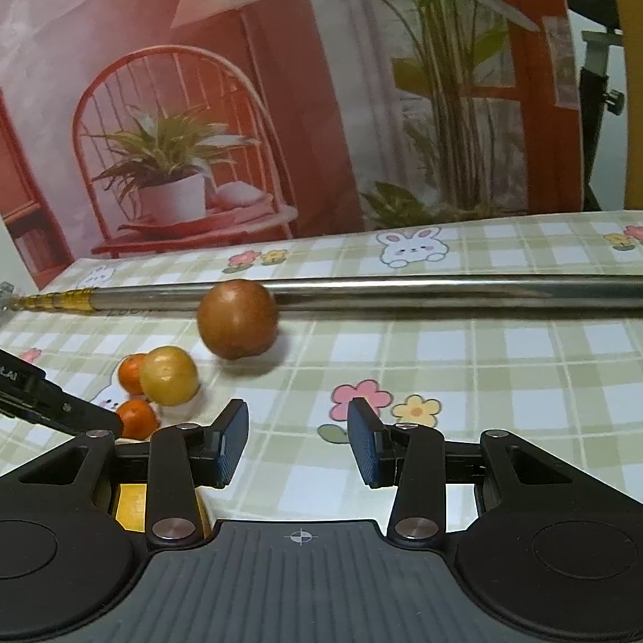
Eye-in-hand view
Hey, quick one: which is bigger in the real world, the brown round fruit near [236, 317] or the large yellow fruit near [169, 374]?
brown round fruit
Please say which way the large yellow fruit near [169, 374] must be moved horizontally for it to be centred in this photo.
right
